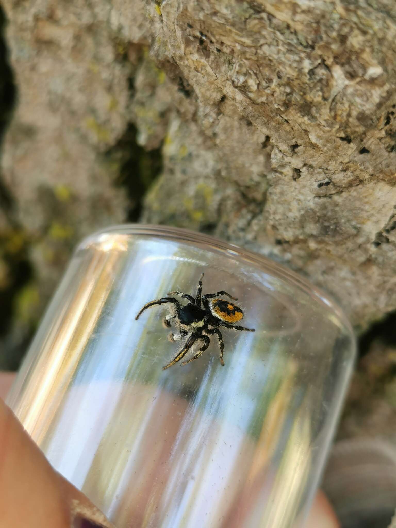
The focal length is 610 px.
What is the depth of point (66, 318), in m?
0.065
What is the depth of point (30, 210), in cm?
9.0
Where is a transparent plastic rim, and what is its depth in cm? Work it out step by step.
Position in the image: (229, 250)
Edge pixels: (105, 227), (350, 322)
Size in pixels = √((350 − 105)² + (322 − 227)²) = 263 px
True size ≈ 2.8 cm
Depth = focal length × true size ÷ size in pixels = 610 × 2.8 ÷ 263 = 6.5 cm
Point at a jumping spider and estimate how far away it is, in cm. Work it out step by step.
Position in the image: (198, 320)
Edge pixels: (135, 318), (243, 313)
Size in pixels = √((243 − 135)² + (318 − 313)²) = 108 px
True size ≈ 1.2 cm
Depth = focal length × true size ÷ size in pixels = 610 × 1.2 ÷ 108 = 6.8 cm
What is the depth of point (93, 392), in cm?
5.9
